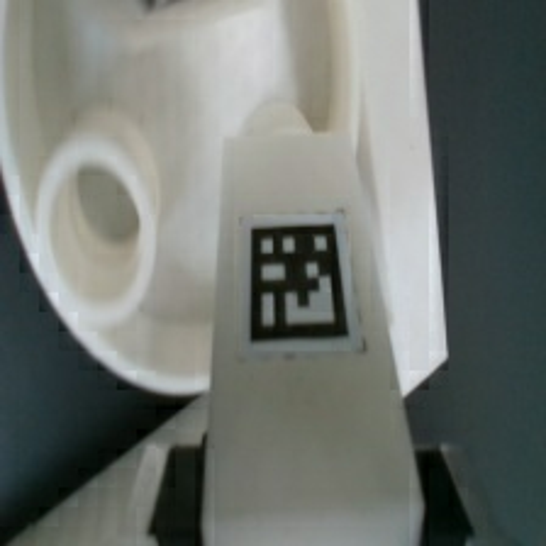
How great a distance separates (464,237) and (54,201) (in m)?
0.167

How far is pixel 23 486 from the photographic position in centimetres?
15.7

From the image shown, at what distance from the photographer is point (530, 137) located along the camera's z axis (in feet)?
0.580

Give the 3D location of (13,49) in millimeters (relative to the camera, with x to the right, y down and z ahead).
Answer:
(-77, -36, 112)

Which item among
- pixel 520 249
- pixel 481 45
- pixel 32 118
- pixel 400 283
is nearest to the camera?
pixel 32 118

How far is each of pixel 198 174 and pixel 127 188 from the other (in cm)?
2.4

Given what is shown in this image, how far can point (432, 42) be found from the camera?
15.7 cm

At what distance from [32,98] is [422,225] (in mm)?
131

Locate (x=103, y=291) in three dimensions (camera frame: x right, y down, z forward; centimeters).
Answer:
(-5.8, 0.4, 12.9)

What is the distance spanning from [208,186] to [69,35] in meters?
0.050

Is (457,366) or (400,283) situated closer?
(400,283)

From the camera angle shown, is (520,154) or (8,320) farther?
(520,154)

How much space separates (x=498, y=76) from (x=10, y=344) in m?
0.207

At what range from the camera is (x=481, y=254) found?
7.24 inches

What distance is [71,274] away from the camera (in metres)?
0.124

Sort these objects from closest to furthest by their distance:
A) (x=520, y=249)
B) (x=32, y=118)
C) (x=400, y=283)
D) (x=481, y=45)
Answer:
(x=32, y=118) → (x=400, y=283) → (x=481, y=45) → (x=520, y=249)

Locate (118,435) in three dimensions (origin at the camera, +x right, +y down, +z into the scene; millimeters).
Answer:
(-66, 39, 161)

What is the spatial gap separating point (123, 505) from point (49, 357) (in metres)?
0.043

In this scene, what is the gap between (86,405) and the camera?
15.6 centimetres

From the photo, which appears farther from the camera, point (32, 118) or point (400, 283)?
point (400, 283)

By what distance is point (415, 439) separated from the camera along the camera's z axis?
0.198m

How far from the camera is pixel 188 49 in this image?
13.0 centimetres

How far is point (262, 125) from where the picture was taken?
13.9 centimetres
